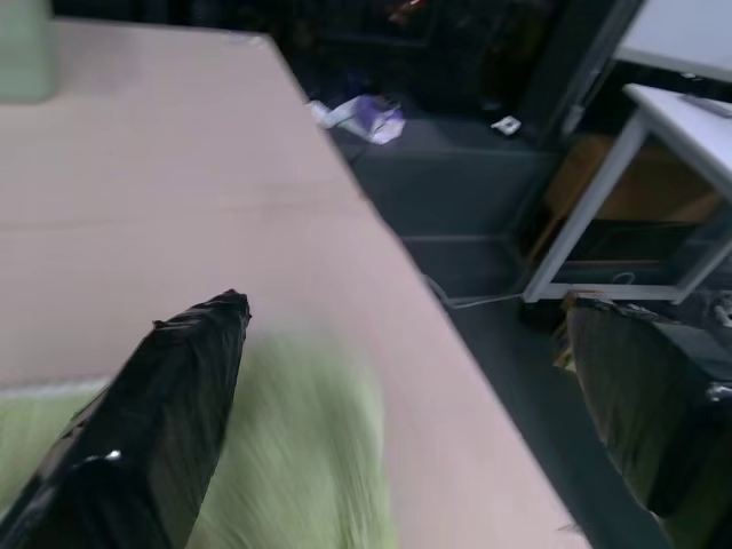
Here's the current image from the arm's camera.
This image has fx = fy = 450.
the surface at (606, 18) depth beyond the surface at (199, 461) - 35 inches
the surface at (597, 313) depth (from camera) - 4 inches
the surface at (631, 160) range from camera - 41 inches
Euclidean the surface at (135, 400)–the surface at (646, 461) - 3 inches
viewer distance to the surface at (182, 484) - 3 inches
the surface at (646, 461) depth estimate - 3 inches
